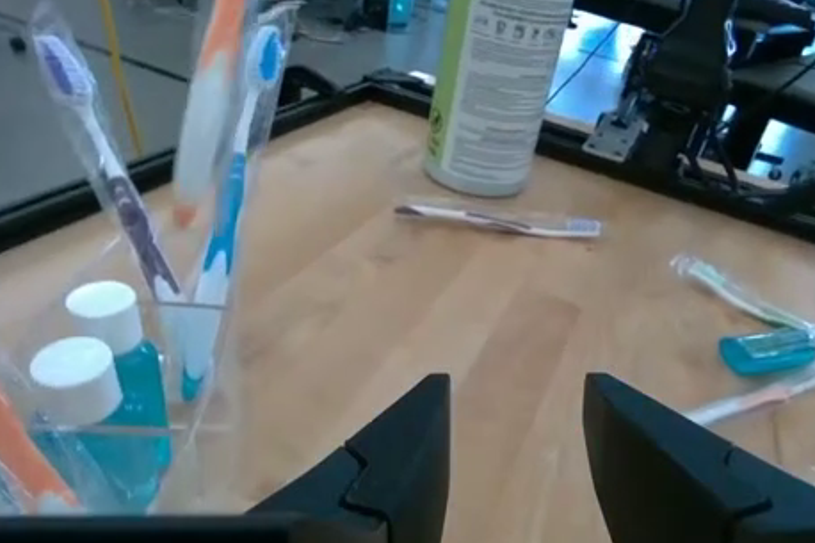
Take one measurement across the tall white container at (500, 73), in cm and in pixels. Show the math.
True size ≈ 10.2 cm
Opposite edges: (440, 60), (551, 87)
Size in the image = √((551 - 440)² + (87 - 60)²) = 114 px
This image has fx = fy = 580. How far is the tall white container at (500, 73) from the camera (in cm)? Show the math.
Depth = focal length · true size / size in the image = 580 · 10.2 / 114 = 51.9 cm
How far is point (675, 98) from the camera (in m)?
0.615
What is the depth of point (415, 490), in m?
0.071
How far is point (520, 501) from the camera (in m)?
0.284
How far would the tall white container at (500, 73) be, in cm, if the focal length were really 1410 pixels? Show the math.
Depth = focal length · true size / size in the image = 1410 · 10.2 / 114 = 126.2 cm
